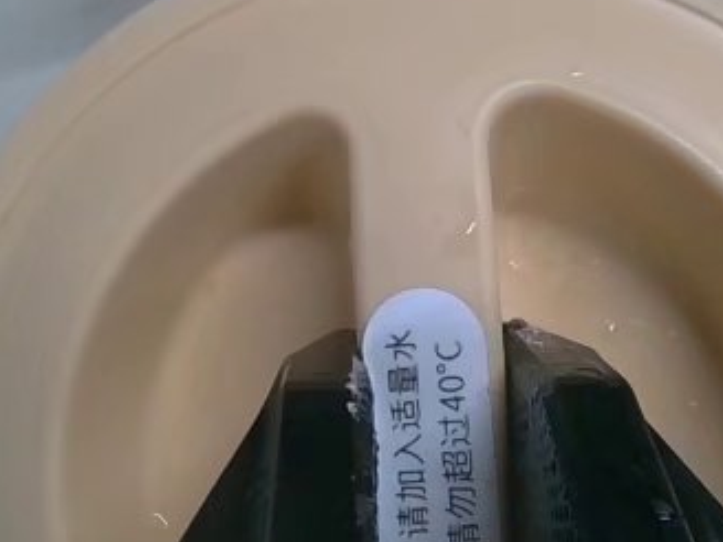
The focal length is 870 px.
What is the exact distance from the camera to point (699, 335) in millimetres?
107

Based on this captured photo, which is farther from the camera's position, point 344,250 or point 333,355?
point 344,250

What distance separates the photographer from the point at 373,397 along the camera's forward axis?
0.09m

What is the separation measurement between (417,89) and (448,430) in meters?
0.04

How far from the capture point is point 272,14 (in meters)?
0.11

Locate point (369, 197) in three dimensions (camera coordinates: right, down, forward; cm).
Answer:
(0.1, -0.8, 10.0)

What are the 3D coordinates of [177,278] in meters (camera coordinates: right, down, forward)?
(-0.023, 0.001, 0.110)

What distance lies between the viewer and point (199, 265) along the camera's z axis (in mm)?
112

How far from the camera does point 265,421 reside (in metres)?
0.08

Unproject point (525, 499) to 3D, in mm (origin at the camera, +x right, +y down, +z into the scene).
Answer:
(16, 22, 83)

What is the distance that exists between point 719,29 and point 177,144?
0.225 feet

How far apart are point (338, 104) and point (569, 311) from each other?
0.04 m

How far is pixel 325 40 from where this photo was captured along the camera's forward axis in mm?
109

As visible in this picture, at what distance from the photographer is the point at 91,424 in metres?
0.10

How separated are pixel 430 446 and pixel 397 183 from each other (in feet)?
0.10

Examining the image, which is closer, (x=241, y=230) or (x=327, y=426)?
(x=327, y=426)

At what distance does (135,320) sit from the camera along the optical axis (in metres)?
0.11

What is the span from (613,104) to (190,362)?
6.2cm

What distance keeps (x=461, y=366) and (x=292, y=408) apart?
2.3cm

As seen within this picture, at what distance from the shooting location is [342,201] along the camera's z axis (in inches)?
4.23
